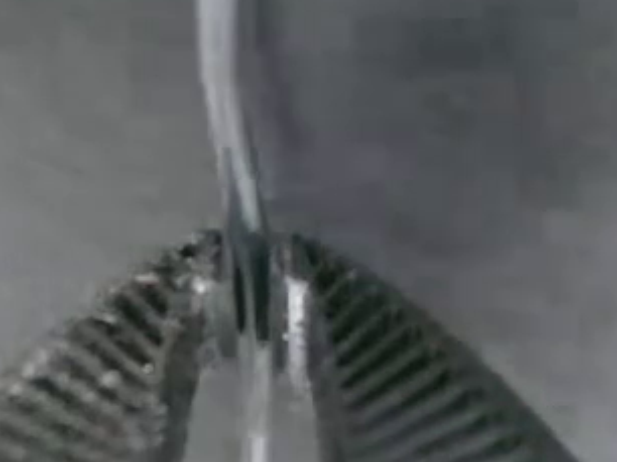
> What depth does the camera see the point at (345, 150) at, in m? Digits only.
0.144
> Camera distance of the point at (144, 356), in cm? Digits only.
10.5
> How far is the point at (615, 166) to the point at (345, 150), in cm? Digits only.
4.2
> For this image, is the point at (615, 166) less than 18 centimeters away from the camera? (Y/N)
Y
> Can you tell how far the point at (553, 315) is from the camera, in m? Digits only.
0.170
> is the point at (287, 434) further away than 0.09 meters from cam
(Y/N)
Y
